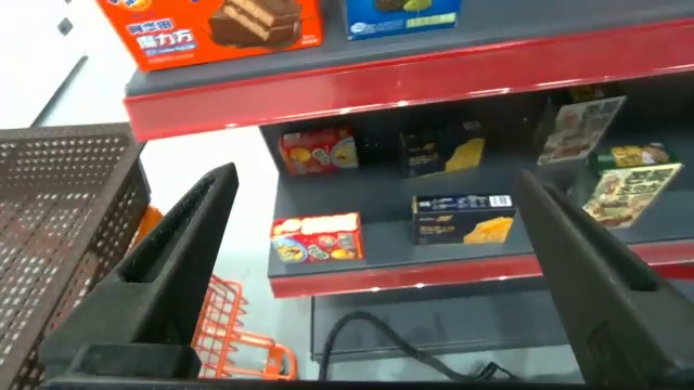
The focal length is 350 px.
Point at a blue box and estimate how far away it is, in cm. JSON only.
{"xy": [376, 17], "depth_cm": 30.0}
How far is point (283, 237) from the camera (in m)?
0.632
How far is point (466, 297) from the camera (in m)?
0.997
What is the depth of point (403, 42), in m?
0.301
